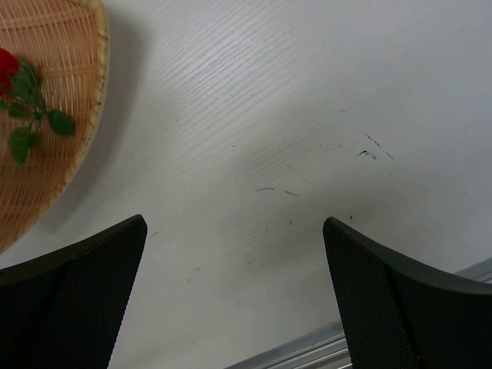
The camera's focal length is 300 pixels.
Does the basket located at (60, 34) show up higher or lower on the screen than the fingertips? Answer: Higher
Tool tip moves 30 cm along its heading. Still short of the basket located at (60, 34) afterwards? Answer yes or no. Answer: No
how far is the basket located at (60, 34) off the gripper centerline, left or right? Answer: 14.2 cm left
